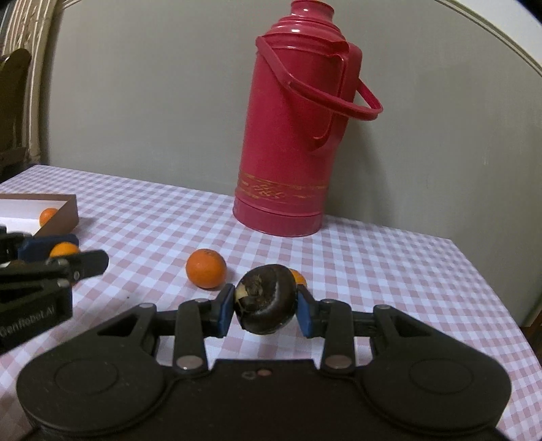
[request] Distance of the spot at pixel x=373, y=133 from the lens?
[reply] Approx. 0.427 metres
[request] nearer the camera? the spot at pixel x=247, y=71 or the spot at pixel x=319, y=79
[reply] The spot at pixel x=319, y=79
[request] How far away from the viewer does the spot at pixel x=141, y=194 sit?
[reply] Approx. 0.438 metres
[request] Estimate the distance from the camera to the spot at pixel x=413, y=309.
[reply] Approx. 0.255 metres
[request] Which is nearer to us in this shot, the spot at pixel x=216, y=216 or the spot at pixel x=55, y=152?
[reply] The spot at pixel x=216, y=216
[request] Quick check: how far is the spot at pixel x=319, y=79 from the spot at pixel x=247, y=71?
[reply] Approx. 0.208 metres
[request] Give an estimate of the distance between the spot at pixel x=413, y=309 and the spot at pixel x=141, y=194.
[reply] Approx. 0.482 metres
